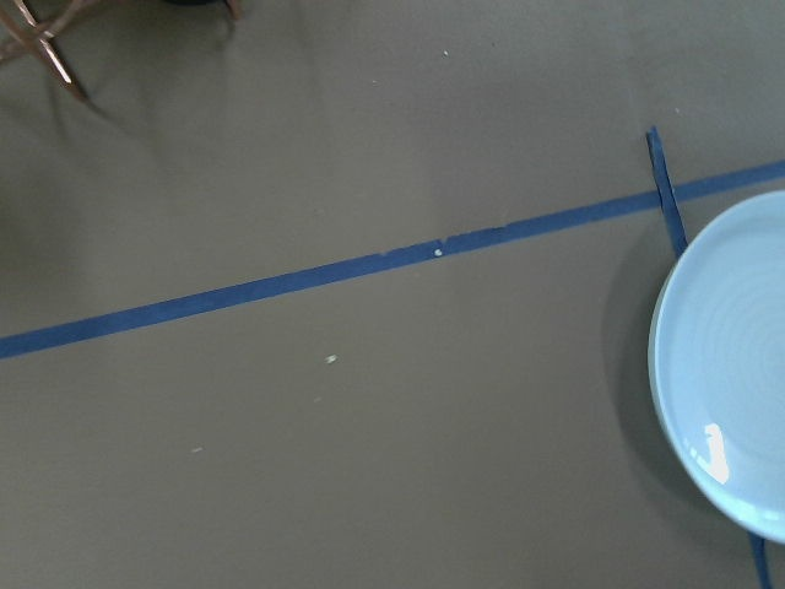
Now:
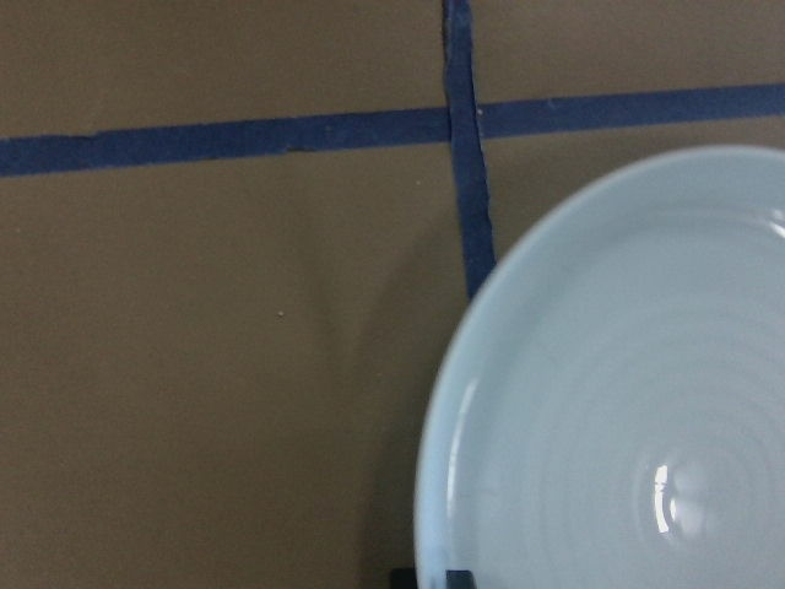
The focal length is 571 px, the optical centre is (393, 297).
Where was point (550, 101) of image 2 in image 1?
[704, 179]
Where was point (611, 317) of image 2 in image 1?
[755, 281]
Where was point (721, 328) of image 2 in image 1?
out of view
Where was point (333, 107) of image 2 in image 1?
[606, 197]
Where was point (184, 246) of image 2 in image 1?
[552, 272]
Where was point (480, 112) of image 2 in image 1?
[673, 190]
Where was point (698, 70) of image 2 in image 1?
[772, 153]
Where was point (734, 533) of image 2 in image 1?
out of view
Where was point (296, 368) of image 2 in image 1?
[609, 325]
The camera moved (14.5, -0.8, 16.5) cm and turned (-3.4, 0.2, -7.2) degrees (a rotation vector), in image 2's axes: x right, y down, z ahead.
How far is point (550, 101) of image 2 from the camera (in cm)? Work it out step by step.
Same point in image 1: (704, 179)
Lens distortion: small
Corrected for the turn = (704, 179) rotated by (3.4, -0.2, 7.2) degrees = (720, 184)
Shift in x = 720 - 550 = 170 px
Pixels from centre = 720 - 393 = 327 px
Depth = (focal length * move right - pixels from centre * move ahead) / shift = (571 * 14.5 - 327 * 16.5) / 170 = (8279.5 - 5395.5) / 170 = 2884 / 170 = 17.0 cm
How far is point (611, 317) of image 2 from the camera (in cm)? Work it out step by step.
Same point in image 1: (755, 281)
Lens distortion: small
Corrected for the turn = (755, 281) rotated by (3.4, -0.2, 7.2) degrees = (754, 293)
Shift in x = 754 - 611 = 143 px
Pixels from centre = 754 - 393 = 361 px
Depth = (focal length * move right - pixels from centre * move ahead) / shift = (571 * 14.5 - 361 * 16.5) / 143 = (8279.5 - 5956.5) / 143 = 2323 / 143 = 16.2 cm
